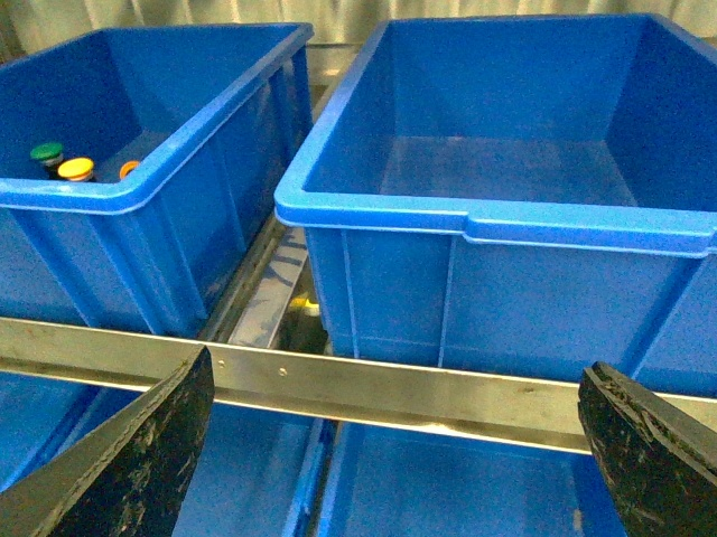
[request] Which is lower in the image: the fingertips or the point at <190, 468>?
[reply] The point at <190, 468>.
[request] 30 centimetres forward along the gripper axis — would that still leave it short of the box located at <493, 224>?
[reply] Nope.
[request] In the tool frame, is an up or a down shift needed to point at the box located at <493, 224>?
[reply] Down.
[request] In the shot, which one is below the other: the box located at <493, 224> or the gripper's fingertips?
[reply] The gripper's fingertips.
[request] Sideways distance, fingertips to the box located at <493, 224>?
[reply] Right: 64 millimetres.
